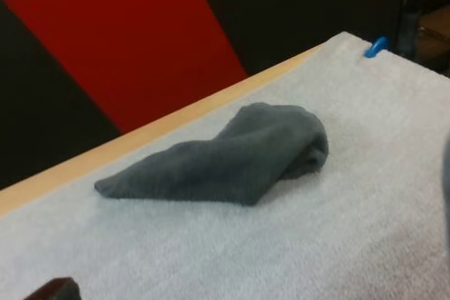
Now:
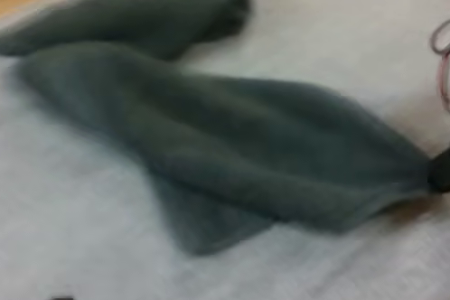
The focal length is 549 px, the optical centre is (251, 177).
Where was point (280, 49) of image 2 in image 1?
[354, 183]
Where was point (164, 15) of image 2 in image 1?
[247, 158]
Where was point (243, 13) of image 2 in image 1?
[319, 152]
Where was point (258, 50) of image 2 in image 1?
[334, 184]
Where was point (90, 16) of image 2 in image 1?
[184, 163]
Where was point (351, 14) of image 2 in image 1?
[420, 147]
